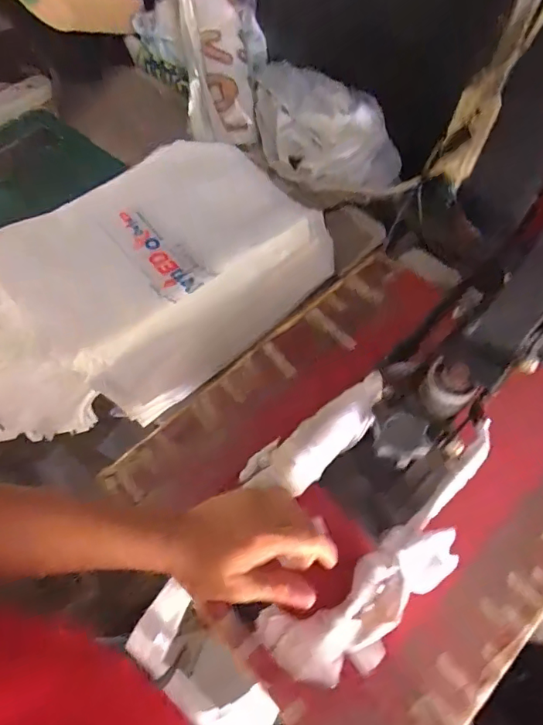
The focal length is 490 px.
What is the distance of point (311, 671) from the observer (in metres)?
0.42

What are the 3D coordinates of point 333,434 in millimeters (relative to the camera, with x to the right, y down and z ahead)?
(60, 69, 476)

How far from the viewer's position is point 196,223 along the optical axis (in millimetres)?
899

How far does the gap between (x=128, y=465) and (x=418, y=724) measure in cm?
35.9

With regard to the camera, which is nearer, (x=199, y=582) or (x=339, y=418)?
(x=199, y=582)

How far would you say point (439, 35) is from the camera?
0.95 m

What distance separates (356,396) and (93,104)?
962 millimetres

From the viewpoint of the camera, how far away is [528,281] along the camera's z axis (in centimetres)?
51.0

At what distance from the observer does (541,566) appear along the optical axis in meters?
0.48

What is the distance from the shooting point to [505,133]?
813 mm

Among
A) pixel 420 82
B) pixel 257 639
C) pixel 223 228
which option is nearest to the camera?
pixel 257 639

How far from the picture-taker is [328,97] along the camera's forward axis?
1.00m

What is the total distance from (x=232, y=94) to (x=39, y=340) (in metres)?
0.64

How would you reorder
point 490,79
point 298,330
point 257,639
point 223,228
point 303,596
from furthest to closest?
point 223,228, point 490,79, point 298,330, point 257,639, point 303,596

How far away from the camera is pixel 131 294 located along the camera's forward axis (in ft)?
2.61

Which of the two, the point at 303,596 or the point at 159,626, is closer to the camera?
the point at 303,596

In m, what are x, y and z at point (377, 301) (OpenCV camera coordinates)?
(0.138, -0.079, 0.640)

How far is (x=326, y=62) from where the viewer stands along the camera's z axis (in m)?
1.03

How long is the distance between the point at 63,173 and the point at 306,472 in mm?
866

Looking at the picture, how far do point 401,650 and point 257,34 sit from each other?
113.3cm

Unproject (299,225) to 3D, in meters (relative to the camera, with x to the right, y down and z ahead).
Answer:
(0.047, -0.227, 0.819)

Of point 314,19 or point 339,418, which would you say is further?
point 314,19

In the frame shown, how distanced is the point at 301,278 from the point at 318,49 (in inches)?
21.59
